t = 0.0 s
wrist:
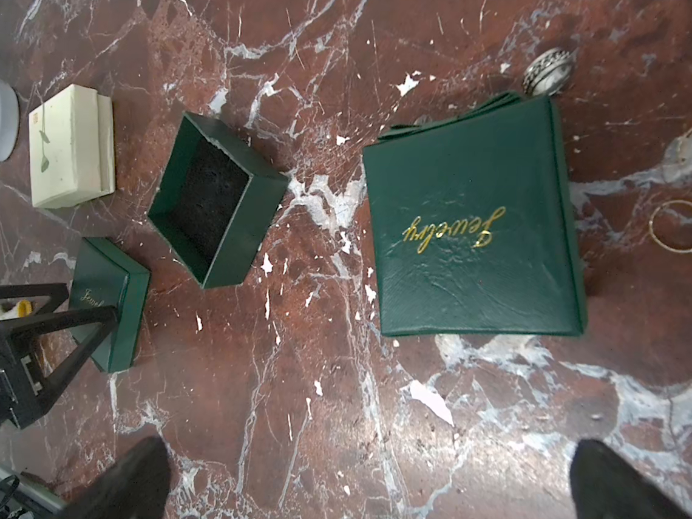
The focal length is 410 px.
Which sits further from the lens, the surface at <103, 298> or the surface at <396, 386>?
The surface at <103, 298>.
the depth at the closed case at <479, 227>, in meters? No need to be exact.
0.16 metres.
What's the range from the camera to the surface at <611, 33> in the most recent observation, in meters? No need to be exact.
0.16 metres.
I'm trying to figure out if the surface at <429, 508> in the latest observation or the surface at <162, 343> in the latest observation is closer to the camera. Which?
The surface at <429, 508> in the latest observation.
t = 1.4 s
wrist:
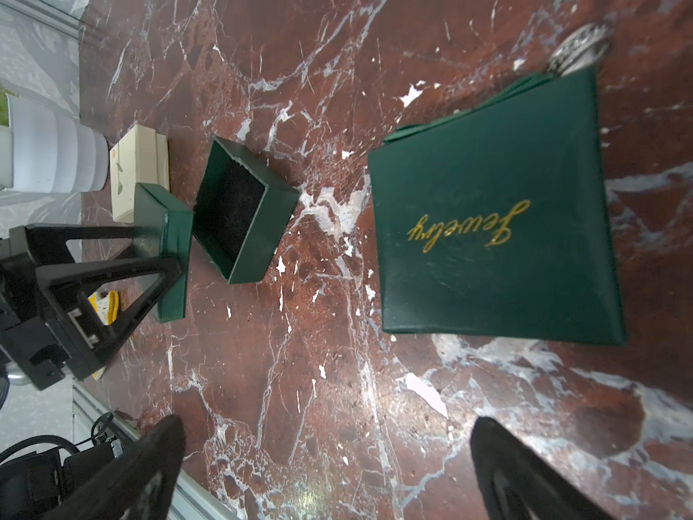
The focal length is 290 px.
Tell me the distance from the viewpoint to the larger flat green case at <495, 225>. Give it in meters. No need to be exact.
0.12 metres.
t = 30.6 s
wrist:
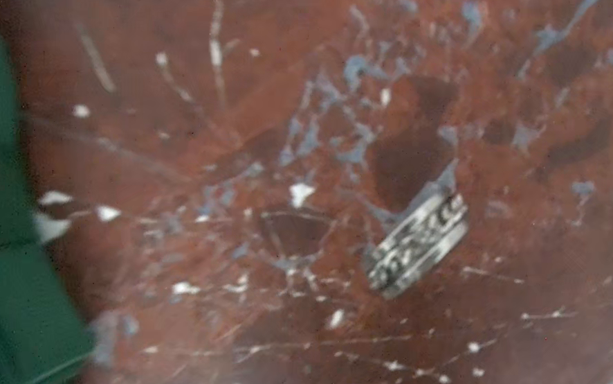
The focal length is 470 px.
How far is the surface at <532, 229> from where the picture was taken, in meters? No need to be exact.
0.09 metres.
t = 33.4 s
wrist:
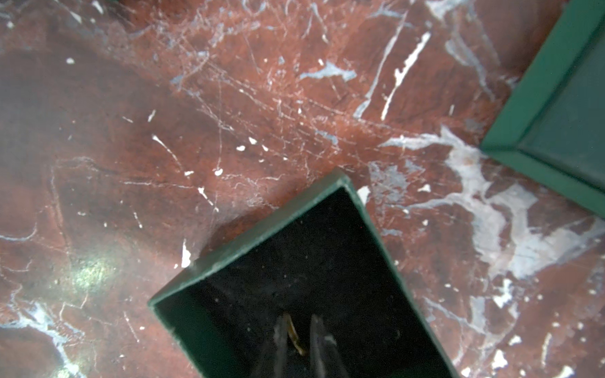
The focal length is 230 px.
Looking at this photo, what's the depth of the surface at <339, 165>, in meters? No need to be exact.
0.10 metres.
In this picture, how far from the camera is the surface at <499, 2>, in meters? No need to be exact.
0.09 metres.
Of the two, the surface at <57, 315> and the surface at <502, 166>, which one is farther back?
The surface at <57, 315>.
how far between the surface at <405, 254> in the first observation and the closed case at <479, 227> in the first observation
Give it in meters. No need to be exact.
0.03 metres.
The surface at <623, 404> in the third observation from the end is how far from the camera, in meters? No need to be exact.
0.13 metres.
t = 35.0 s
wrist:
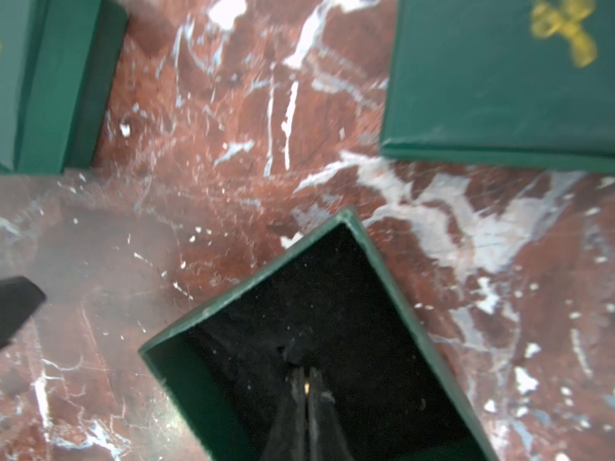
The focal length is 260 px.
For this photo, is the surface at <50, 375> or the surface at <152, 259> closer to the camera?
The surface at <152, 259>.
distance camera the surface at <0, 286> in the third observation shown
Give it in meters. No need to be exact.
0.09 metres.
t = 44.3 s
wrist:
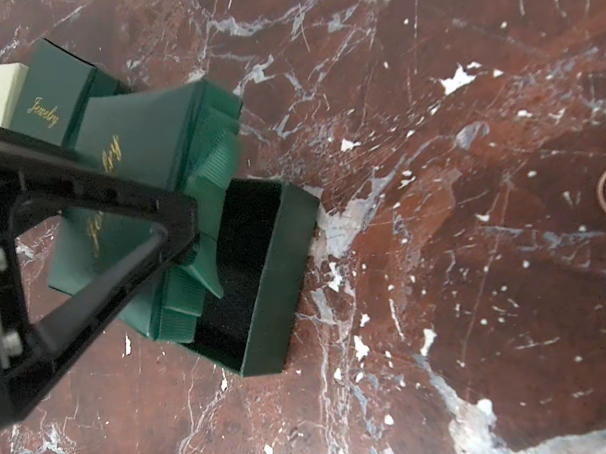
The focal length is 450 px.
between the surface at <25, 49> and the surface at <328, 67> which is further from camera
The surface at <25, 49>.
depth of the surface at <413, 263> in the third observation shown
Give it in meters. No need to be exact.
0.07 metres.
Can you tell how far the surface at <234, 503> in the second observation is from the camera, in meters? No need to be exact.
0.27 metres.
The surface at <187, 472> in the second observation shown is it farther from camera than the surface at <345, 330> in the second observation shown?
Yes.
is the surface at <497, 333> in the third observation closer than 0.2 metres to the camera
Yes.
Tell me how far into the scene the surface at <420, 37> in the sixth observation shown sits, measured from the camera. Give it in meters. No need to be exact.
0.21 metres.
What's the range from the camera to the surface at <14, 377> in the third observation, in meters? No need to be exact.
0.09 metres.
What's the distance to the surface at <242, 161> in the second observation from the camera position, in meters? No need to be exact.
0.21 metres.
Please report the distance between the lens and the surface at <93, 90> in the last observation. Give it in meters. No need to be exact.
0.28 metres.
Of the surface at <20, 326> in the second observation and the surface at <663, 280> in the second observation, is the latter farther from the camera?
No.
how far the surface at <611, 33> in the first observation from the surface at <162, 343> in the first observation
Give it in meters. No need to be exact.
0.36 metres.
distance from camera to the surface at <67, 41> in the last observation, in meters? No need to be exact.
0.37 metres.
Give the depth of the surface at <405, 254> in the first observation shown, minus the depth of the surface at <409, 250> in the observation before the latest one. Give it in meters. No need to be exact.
0.08 metres.
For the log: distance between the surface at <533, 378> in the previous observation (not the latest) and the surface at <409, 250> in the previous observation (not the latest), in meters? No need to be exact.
0.06 metres.
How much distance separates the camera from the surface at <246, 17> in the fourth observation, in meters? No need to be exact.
0.09 metres.
